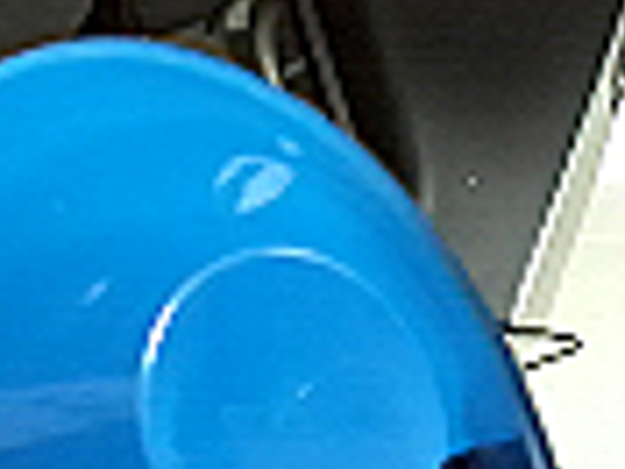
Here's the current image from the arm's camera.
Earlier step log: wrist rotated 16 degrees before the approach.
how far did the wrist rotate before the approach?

It rotated 16 degrees.

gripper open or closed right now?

Can't tell, no gripper clearly visible

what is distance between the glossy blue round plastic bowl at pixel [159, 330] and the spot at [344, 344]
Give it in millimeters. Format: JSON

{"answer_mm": 55}

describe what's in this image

A blurry close-up of a shiny blue rounded object with a circular ridge, in front of a dark grey area and a pale surface on the right.

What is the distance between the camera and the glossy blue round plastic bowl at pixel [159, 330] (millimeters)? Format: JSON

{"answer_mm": 186}

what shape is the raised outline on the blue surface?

It's roughly circular, though the bottom is cut off by the frame.

